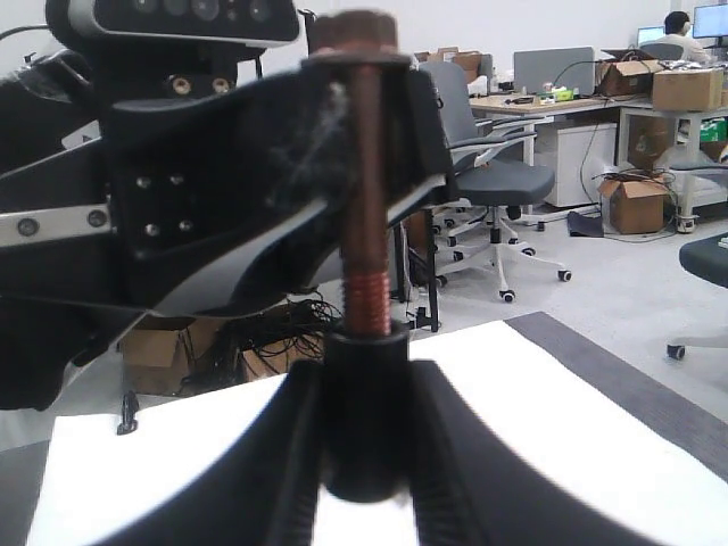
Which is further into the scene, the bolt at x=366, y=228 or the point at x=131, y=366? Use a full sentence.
Looking at the bolt at x=366, y=228 and the point at x=131, y=366, the one further back is the point at x=131, y=366.
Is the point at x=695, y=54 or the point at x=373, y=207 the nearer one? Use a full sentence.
Of the point at x=695, y=54 and the point at x=373, y=207, the lower depth value goes to the point at x=373, y=207.
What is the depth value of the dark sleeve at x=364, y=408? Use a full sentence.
The distance between the lens and the dark sleeve at x=364, y=408 is 105 millimeters.
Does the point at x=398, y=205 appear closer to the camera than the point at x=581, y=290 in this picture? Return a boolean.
True
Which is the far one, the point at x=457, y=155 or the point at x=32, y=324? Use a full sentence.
Seen from the camera, of the point at x=457, y=155 and the point at x=32, y=324 the further one is the point at x=457, y=155.
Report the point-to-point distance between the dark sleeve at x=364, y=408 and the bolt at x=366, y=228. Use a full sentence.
The distance of the dark sleeve at x=364, y=408 from the bolt at x=366, y=228 is about 34 millimeters.
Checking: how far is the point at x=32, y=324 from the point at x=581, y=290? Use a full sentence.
From the point at x=32, y=324 to the point at x=581, y=290 it is 2672 millimeters.
